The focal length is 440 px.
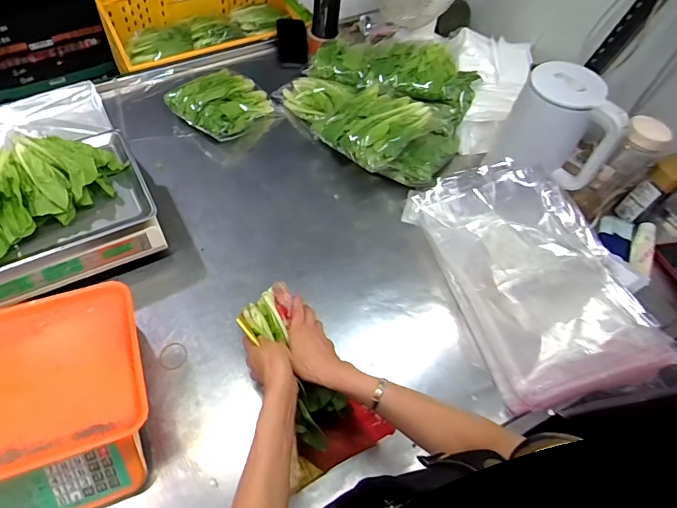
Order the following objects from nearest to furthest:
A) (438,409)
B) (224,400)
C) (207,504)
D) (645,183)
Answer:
(438,409) < (207,504) < (224,400) < (645,183)

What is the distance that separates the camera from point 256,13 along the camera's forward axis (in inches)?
59.21

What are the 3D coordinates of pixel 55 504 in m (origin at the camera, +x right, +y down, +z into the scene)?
(-0.376, 0.334, 0.550)

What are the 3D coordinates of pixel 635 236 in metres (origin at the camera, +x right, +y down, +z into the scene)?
(0.576, -0.035, 0.917)

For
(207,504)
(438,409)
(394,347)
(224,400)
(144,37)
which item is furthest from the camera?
(144,37)

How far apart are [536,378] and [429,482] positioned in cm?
43.7

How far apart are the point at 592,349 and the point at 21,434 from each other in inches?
33.02

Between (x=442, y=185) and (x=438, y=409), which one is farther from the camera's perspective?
(x=442, y=185)

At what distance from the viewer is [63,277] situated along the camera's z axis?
0.700 metres

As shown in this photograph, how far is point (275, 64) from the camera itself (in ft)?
3.881

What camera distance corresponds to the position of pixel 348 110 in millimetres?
957

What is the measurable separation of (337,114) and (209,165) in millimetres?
305

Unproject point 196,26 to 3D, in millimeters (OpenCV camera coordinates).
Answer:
(-466, -744, 1399)

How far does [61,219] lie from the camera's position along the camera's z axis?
69.5 centimetres

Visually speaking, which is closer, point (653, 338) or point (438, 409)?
point (438, 409)

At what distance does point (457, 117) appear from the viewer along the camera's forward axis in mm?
1001

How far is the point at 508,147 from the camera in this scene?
98.1 centimetres

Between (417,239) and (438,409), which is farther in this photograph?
(417,239)

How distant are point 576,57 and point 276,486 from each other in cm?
115.7

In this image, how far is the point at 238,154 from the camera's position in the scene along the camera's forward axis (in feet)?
3.434

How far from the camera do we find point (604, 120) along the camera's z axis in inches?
30.88

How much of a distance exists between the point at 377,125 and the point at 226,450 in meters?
0.651

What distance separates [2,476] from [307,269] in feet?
1.727
